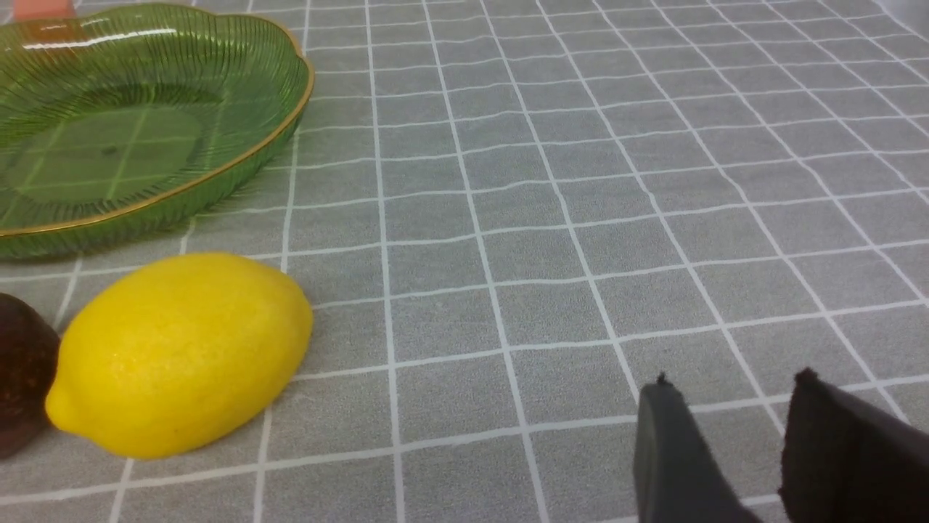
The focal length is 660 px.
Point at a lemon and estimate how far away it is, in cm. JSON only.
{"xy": [185, 343], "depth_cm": 21.4}
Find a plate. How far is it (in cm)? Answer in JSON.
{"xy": [156, 91], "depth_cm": 43.8}
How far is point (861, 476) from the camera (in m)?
0.095
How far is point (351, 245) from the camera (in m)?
0.327
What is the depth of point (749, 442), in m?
0.244
